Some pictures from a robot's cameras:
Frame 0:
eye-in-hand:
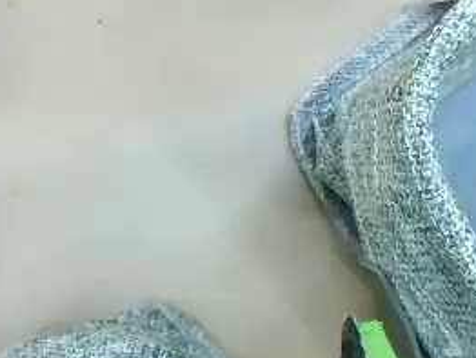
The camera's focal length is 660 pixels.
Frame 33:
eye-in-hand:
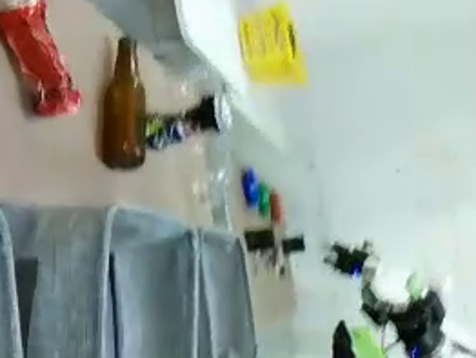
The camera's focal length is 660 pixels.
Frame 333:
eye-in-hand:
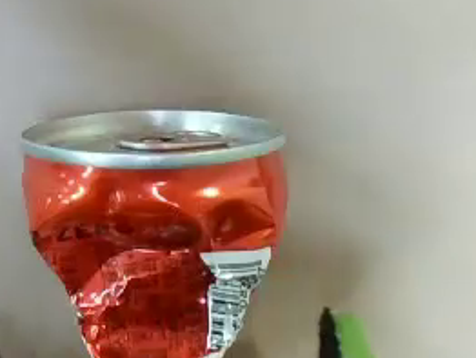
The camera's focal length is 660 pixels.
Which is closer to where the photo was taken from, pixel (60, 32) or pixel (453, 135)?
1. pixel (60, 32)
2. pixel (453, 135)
1
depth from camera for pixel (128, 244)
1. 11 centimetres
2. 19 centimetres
1
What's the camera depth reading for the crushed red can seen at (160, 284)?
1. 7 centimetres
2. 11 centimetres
2
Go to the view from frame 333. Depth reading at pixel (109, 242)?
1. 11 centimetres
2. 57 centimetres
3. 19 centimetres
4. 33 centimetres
1
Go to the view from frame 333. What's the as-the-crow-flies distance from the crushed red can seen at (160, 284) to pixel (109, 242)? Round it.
1 centimetre
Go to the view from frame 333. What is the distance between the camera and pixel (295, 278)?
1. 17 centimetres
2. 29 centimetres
1
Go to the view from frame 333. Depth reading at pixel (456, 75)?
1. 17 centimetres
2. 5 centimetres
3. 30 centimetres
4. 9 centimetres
1
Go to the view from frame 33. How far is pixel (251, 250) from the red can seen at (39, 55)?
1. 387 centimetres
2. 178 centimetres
2
